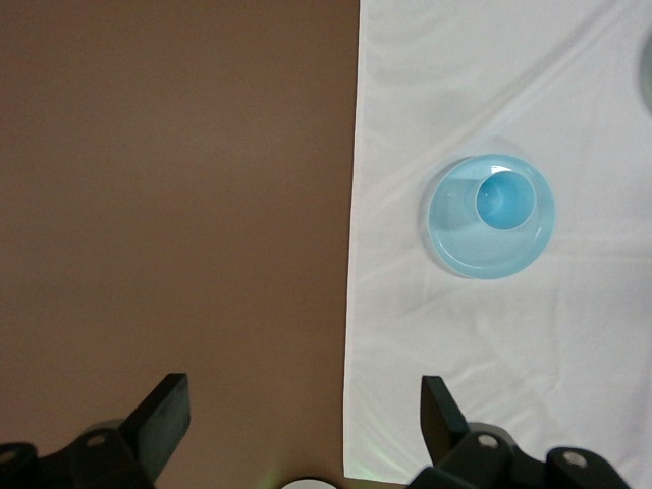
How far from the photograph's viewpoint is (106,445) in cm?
10.7

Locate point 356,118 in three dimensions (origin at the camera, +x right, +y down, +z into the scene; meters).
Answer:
(0.039, -0.191, 0.579)

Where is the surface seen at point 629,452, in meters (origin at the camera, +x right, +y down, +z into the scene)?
(0.491, 0.334, 0.643)

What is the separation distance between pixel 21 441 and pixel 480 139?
36.55 inches

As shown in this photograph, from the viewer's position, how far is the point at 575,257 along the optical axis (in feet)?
1.958

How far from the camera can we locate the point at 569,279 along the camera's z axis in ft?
1.978

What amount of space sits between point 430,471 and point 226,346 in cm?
60.7

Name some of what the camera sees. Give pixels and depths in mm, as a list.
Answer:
- blue plate (453, 238): 598 mm
- blue cup (503, 201): 579 mm

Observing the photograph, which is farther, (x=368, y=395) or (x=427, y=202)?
(x=368, y=395)

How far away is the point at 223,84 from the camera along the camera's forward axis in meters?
0.581

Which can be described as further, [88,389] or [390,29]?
[88,389]

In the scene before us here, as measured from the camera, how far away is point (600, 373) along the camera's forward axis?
625 millimetres

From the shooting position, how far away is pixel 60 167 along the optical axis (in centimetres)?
61.3

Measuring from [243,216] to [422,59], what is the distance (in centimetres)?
34.8

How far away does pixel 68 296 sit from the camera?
0.649 m

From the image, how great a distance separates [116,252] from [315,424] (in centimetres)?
43.4

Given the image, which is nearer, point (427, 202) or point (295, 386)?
point (427, 202)

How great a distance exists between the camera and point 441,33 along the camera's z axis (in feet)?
1.814
